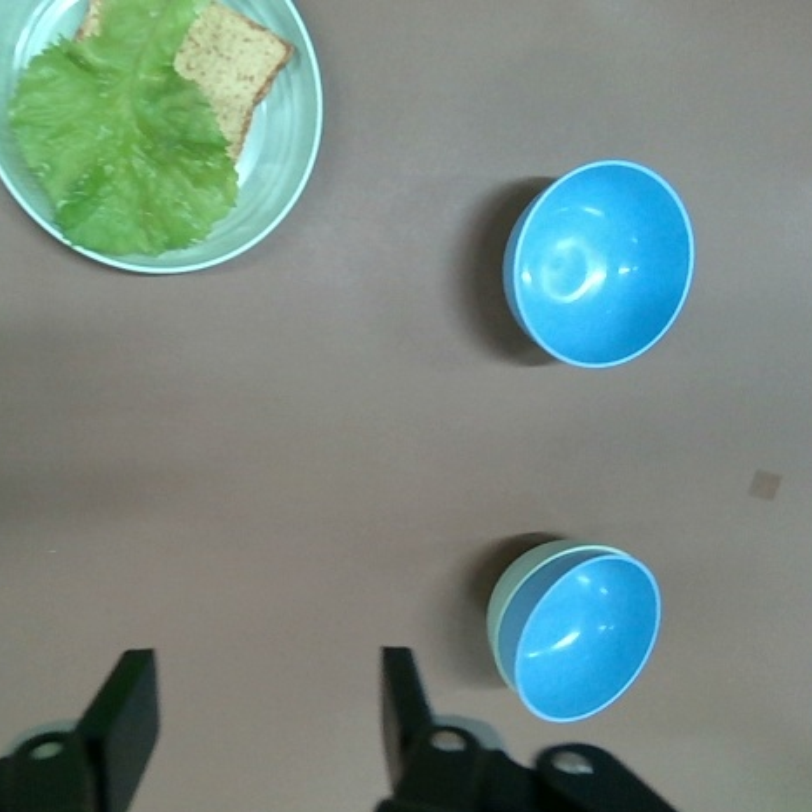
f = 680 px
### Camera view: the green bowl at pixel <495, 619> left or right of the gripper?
Right.

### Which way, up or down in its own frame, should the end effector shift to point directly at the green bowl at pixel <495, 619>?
Down.

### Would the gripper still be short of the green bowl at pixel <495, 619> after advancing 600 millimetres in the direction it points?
No.

